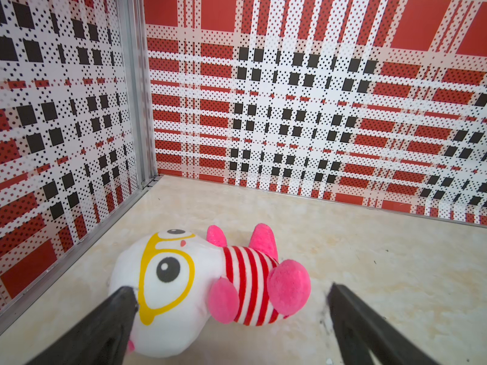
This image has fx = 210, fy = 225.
Q: Distance between end-effector fingertips and the plush toy at (176, 284) (inches)?
A: approximately 3.9 inches
